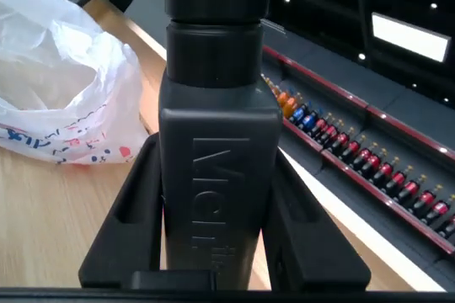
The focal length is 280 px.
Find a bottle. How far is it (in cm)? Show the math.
Location: (385, 171)
Edge pixels: (374, 184), (396, 157)
Size in pixels = √((396 − 374)² + (184 − 157)²) = 35 px
Actual size ≈ 22.2 cm
Depth = focal length × actual size ÷ size in pixels = 280 × 22.2 ÷ 35 = 177.6 cm
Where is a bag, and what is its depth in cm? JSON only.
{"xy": [31, 77], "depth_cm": 38.8}
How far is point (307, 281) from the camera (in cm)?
6.3
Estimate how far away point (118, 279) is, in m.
0.063
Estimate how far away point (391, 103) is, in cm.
181.0
